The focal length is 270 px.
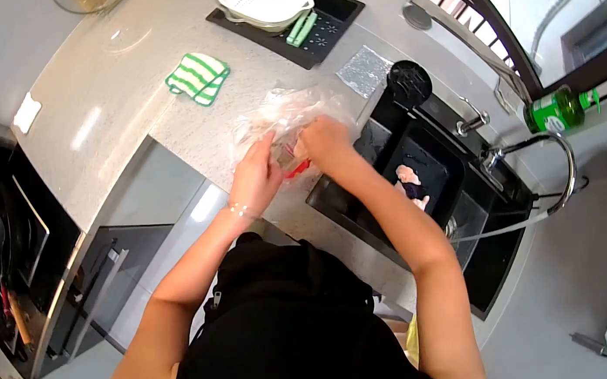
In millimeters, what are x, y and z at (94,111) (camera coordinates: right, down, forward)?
(-554, -208, 537)

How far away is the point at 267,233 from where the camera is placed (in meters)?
1.353

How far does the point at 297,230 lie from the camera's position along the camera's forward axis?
0.576m

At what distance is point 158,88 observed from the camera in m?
0.572

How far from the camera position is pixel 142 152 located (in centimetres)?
59.0

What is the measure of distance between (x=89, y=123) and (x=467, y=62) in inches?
40.31

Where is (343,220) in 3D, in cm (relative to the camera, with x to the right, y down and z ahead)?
(9.0, 6.9, 59.8)

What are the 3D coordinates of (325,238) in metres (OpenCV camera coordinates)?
(0.048, 0.106, 0.575)

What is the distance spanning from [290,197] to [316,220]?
0.253 ft

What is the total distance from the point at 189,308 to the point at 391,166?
62.6 centimetres

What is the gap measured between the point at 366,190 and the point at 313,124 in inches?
5.57

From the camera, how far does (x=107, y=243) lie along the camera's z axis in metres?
0.685

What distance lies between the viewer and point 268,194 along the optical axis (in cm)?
39.7

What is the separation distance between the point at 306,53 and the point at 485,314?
0.918 metres

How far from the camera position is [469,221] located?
866 millimetres

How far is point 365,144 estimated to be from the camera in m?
0.839

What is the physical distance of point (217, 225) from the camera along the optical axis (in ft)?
1.246
